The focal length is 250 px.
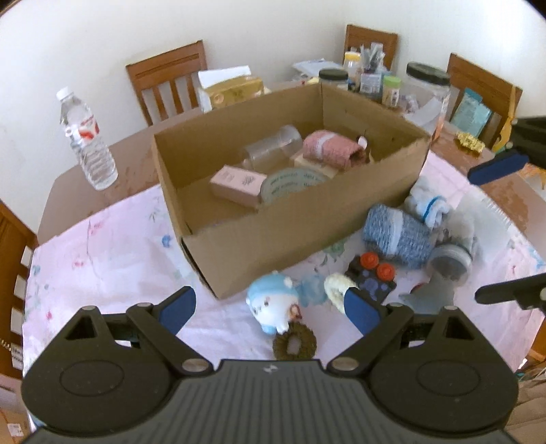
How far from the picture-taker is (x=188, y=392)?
0.147ft

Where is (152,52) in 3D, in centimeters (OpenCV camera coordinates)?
(-55.6, -83.6, 88.7)

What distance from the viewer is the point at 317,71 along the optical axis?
3.509ft

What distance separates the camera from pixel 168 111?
1115 mm

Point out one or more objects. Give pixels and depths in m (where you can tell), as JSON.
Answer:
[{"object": "tape roll", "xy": [290, 183], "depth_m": 0.324}, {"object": "clear cup", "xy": [273, 149]}, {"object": "blue knitted roll", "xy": [398, 239], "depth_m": 0.239}, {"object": "pink knitted roll", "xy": [329, 150], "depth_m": 0.311}, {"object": "water bottle", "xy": [87, 140]}, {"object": "brown ring", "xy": [295, 343]}]

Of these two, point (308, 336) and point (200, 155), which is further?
point (200, 155)

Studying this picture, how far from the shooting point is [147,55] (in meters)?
0.89

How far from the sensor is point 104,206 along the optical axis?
1.267ft

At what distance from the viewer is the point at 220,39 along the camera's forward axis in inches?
38.99

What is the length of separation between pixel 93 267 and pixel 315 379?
34.9cm

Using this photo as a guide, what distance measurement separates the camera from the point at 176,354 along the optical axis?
0.06 m

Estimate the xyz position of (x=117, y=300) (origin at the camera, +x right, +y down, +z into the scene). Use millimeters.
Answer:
(-182, 85, 257)

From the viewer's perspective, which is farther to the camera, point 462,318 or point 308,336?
point 308,336

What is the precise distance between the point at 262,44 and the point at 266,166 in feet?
3.77

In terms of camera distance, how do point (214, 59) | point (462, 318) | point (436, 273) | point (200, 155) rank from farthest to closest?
1. point (214, 59)
2. point (200, 155)
3. point (436, 273)
4. point (462, 318)

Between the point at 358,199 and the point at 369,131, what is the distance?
0.16 meters

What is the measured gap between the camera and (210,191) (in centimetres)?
36.6

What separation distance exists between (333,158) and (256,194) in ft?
0.36
